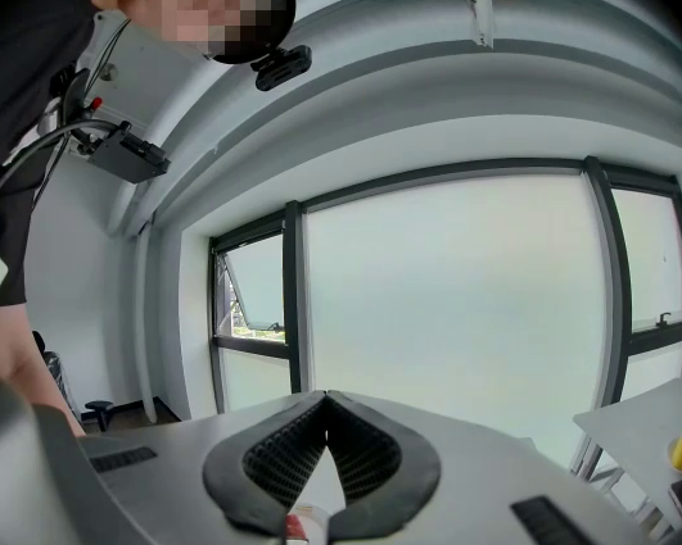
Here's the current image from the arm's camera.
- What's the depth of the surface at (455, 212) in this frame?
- Depth: 828 mm.
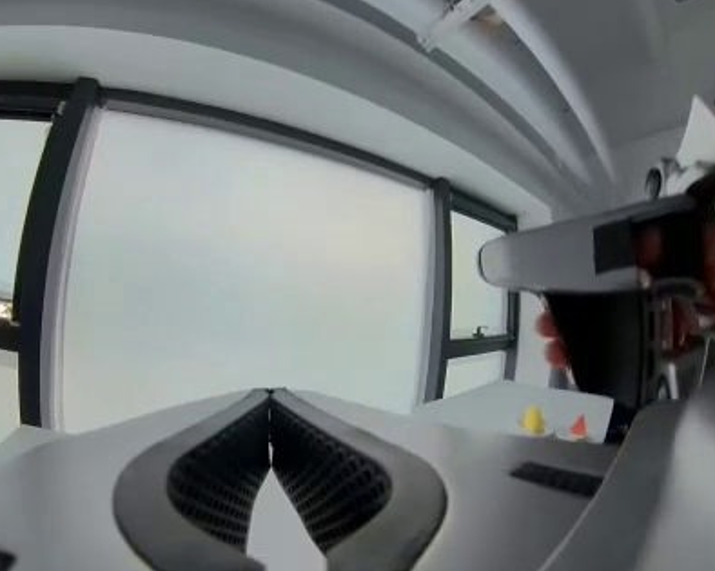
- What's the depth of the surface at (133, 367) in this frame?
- Depth: 665 mm.
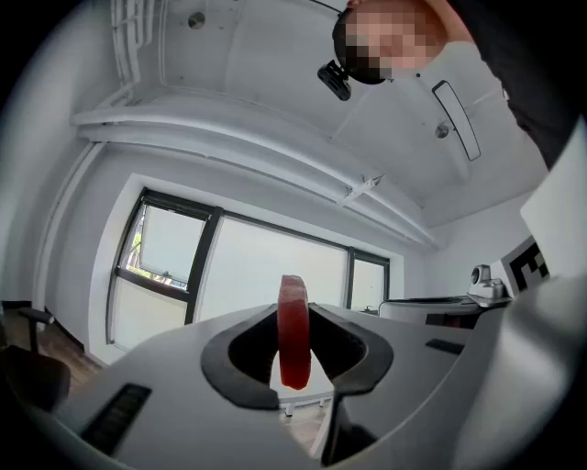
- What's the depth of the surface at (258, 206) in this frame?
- Depth: 1124 mm.
